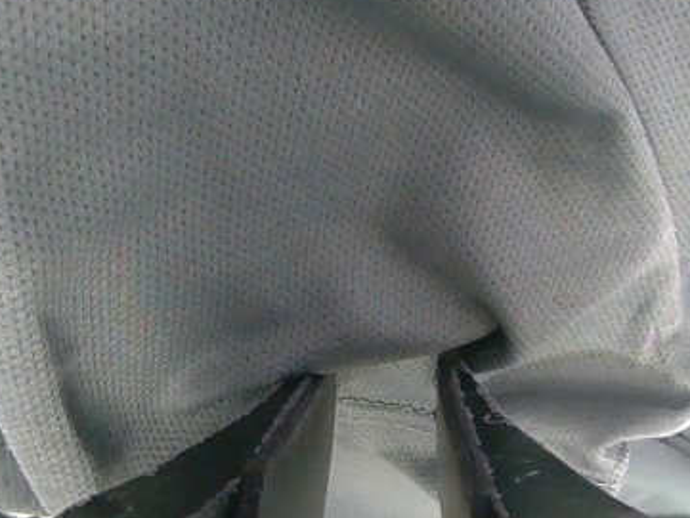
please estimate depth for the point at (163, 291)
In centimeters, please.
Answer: Approximately 13.2 centimetres.
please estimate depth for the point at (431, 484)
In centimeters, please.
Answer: Approximately 19.0 centimetres.
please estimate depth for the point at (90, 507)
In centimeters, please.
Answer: Approximately 7.6 centimetres.
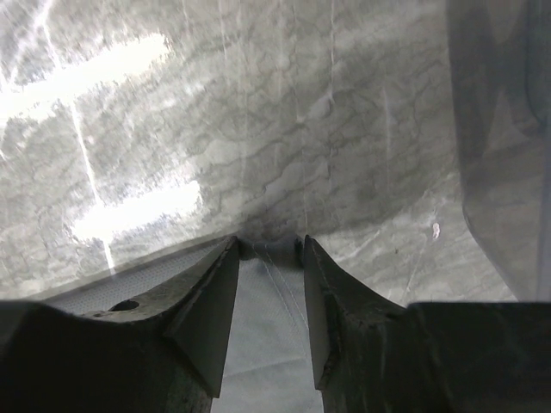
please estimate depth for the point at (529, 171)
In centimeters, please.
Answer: Approximately 15.1 centimetres.
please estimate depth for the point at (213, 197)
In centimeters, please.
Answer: Approximately 14.7 centimetres.
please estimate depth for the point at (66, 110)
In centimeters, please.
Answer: Approximately 12.6 centimetres.
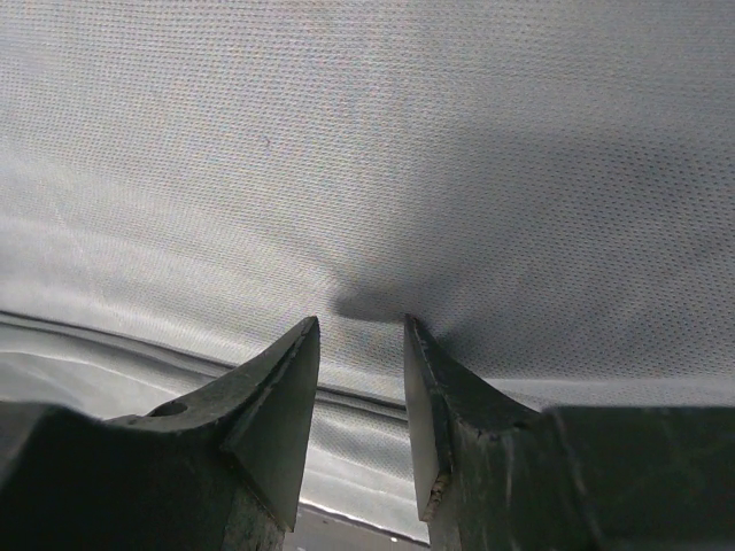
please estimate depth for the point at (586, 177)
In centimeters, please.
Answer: Approximately 10.4 centimetres.
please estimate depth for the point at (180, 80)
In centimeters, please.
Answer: Approximately 12.3 centimetres.
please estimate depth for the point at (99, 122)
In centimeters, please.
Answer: Approximately 14.3 centimetres.
